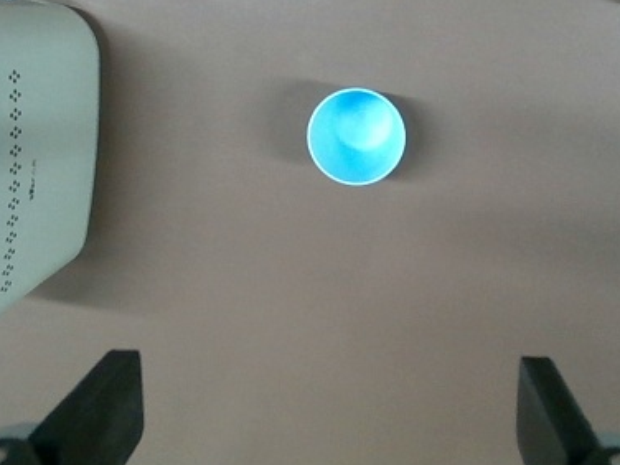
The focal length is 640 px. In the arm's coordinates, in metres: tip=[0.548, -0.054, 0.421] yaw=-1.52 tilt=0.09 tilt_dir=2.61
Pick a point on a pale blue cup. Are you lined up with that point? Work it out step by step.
Pale blue cup: at (356, 129)
Spot straight below the gripper: (383, 142)
Offset right in the picture ≈ -0.023 m
Offset up in the picture ≈ 0.011 m
Picture right, in the arm's axes = (cos(yaw), sin(yaw)) = (cos(-1.52), sin(-1.52)) = (0.051, -0.999)
Picture up, in the arm's axes = (-sin(yaw), cos(yaw)) = (0.999, 0.051)
Move = offset right * picture right + offset up * picture up = -0.023 * (0.051, -0.999) + 0.011 * (0.999, 0.051) = (0.010, 0.024) m
Target = tip + move = (0.548, -0.054) + (0.010, 0.024) = (0.558, -0.030) m
Distance to move = sqrt(0.010^2 + 0.024^2) = 0.026 m
Lined up (within 0.02 m)? 0.026 >= 0.02, so no
